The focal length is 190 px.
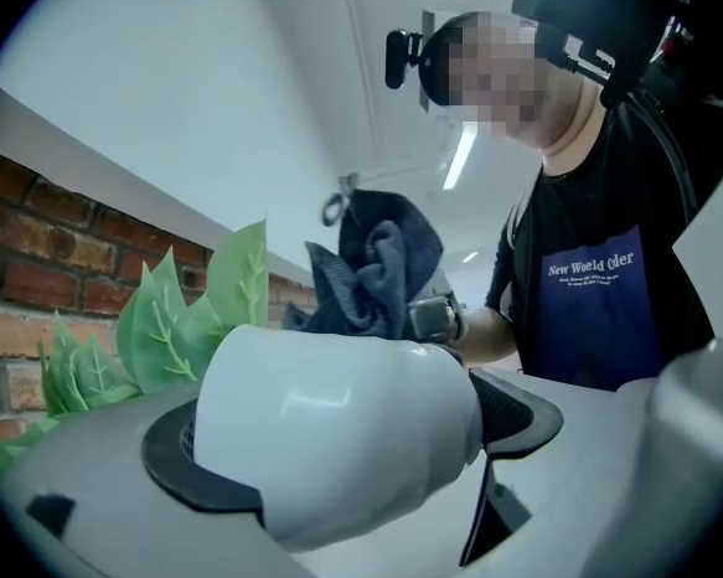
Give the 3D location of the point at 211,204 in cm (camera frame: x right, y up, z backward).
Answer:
(-25.8, 14.5, -25.6)

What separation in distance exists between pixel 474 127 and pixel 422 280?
2413 millimetres

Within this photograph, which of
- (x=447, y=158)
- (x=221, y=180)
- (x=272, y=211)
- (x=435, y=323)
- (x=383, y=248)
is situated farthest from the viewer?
(x=447, y=158)

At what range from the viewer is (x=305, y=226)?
0.700 metres

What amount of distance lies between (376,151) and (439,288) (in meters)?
2.494

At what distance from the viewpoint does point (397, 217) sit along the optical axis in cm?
10.5

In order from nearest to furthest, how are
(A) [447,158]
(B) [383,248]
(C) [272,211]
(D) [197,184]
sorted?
1. (B) [383,248]
2. (D) [197,184]
3. (C) [272,211]
4. (A) [447,158]

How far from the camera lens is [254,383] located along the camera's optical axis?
61 mm

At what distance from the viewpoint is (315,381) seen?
0.216ft

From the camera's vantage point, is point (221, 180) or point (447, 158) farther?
point (447, 158)

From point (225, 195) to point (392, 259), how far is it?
372mm

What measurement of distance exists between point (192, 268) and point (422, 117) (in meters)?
2.446

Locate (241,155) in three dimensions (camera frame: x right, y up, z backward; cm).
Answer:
(-28.4, 31.2, -34.1)

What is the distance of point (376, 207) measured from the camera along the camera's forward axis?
107 mm

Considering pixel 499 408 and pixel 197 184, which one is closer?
pixel 499 408

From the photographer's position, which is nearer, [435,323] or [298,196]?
[435,323]

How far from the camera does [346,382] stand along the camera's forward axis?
0.067 m

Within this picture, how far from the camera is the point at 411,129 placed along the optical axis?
173.2 centimetres

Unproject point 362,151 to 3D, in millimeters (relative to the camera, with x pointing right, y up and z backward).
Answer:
(13, 1683, -1995)

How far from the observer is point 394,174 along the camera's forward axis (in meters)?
2.057

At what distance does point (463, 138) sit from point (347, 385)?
2.551 meters

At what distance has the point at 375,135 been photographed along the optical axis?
5.867ft

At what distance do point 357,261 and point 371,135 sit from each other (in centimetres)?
240.2
